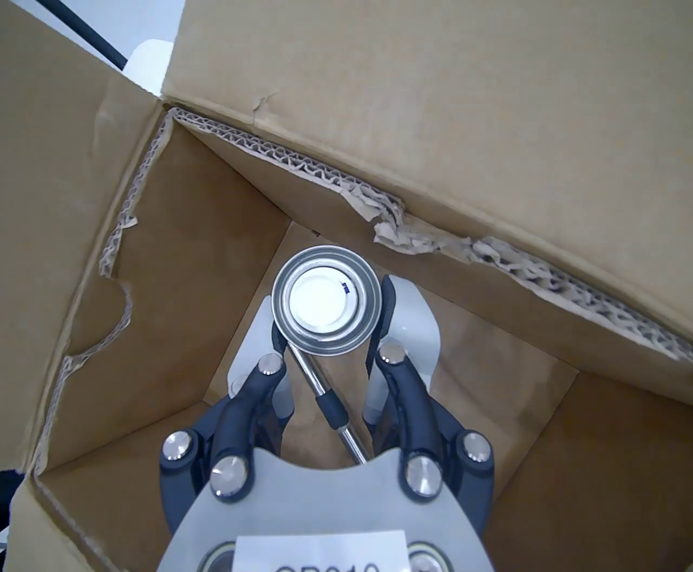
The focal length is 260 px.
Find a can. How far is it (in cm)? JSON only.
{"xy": [326, 294], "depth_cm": 9.8}
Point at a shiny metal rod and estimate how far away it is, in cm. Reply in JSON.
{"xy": [314, 374], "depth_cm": 23.7}
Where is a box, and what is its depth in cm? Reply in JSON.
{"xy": [509, 151], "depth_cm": 7.5}
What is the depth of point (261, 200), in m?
0.205
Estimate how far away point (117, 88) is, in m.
0.102
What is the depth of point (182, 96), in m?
0.112
